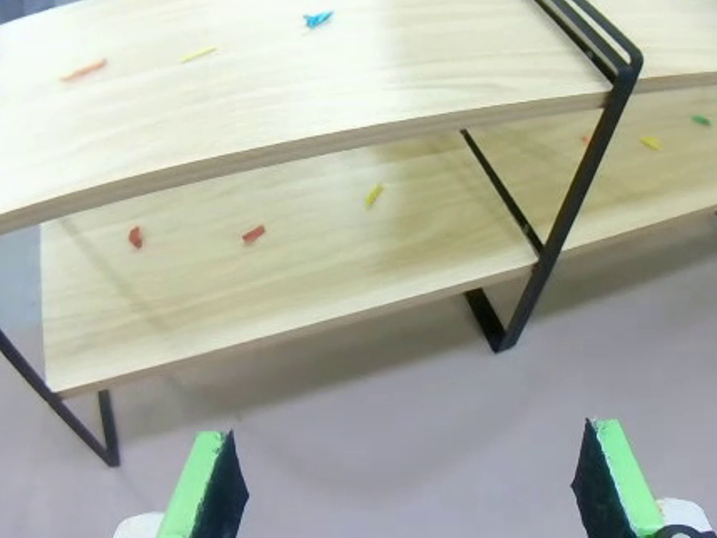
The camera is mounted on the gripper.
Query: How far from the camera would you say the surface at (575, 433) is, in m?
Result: Approx. 0.549 m
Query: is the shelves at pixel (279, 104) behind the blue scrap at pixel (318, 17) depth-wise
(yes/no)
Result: No
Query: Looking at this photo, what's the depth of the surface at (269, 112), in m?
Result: Approx. 0.312 m
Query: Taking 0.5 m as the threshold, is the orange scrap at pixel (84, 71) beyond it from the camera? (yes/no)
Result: No
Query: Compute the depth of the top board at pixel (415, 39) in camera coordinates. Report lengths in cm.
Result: Approx. 36.5 cm
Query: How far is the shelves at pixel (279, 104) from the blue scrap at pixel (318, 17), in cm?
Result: Approx. 9.1 cm
